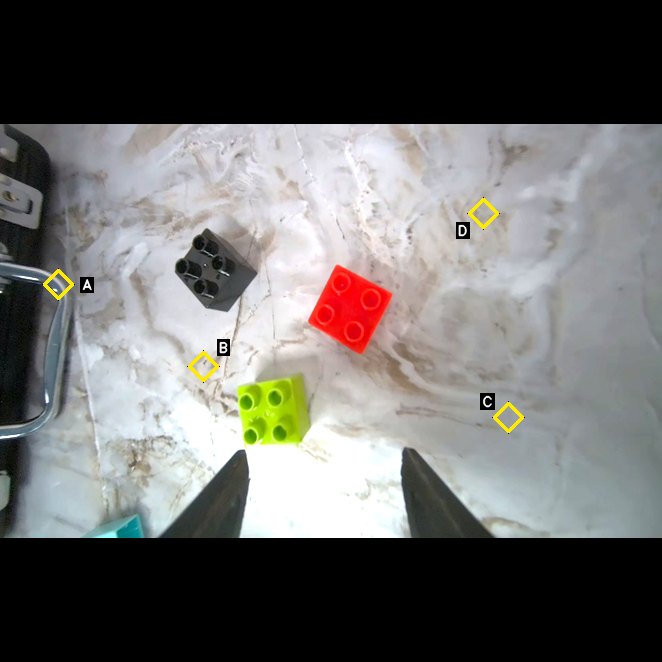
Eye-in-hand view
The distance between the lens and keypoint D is 12.1 cm.
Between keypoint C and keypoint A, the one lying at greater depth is keypoint A.
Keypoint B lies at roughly 15.2 cm from the camera.
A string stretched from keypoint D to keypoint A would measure 28.3 cm.
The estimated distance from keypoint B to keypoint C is 17.6 cm.
